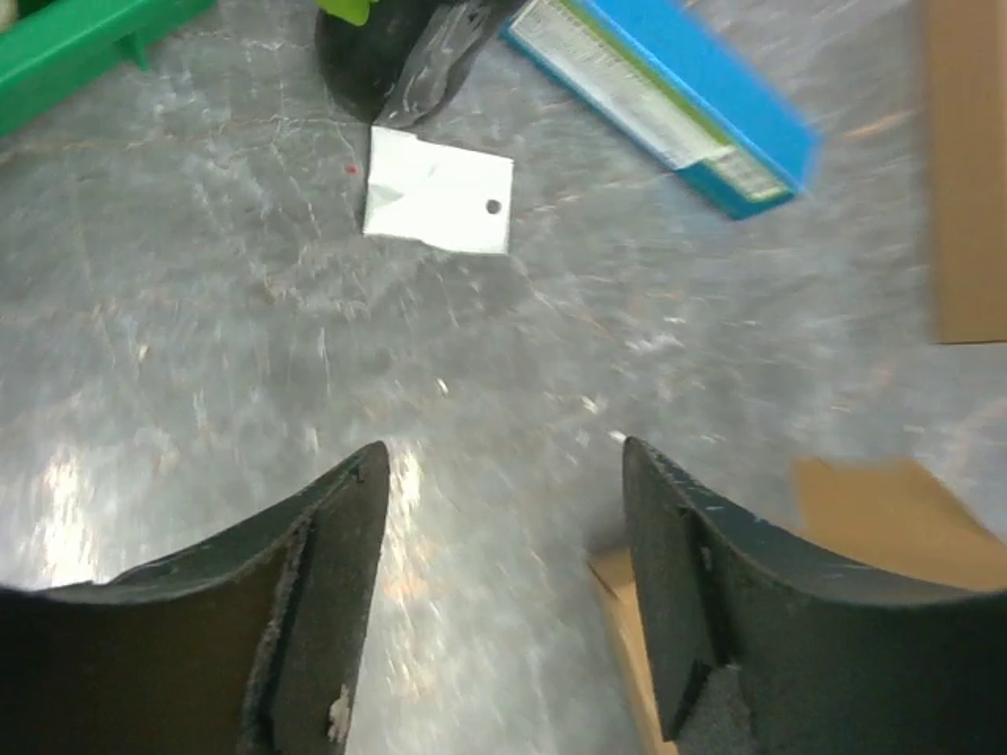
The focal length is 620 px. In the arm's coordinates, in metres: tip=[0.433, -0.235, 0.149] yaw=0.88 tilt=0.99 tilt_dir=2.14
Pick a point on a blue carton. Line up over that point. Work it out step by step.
Blue carton: pixel (638, 58)
Spot straight below the gripper: (374, 437)
Error right in the image ≈ 0.110 m
Error up in the image ≈ 0.176 m
Image right, in the arm's axes = (cos(yaw), sin(yaw)) = (cos(0.88), sin(0.88)) = (0.637, 0.771)
Image up, in the arm's axes = (-sin(yaw), cos(yaw)) = (-0.771, 0.637)
Move = error right * image right + error up * image up = 0.110 * (0.637, 0.771) + 0.176 * (-0.771, 0.637) = (-0.066, 0.197) m
New position = tip + move = (0.433, -0.235) + (-0.066, 0.197) = (0.367, -0.038) m
Distance to move = sqrt((-0.066)^2 + 0.197^2) = 0.208 m
Lined up before moving (within 0.02 m)? 0.208 >= 0.02, so no
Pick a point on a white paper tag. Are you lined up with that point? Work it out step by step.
White paper tag: pixel (435, 195)
Spot straight below the gripper: (374, 437)
Error right in the image ≈ 0.026 m
Error up in the image ≈ 0.112 m
Image right, in the arm's axes = (cos(yaw), sin(yaw)) = (cos(0.88), sin(0.88)) = (0.637, 0.771)
Image up, in the arm's axes = (-sin(yaw), cos(yaw)) = (-0.771, 0.637)
Move = error right * image right + error up * image up = 0.026 * (0.637, 0.771) + 0.112 * (-0.771, 0.637) = (-0.070, 0.091) m
New position = tip + move = (0.433, -0.235) + (-0.070, 0.091) = (0.363, -0.144) m
Distance to move = sqrt((-0.070)^2 + 0.091^2) = 0.115 m
Lined up (within 0.02 m)? 0.115 >= 0.02, so no
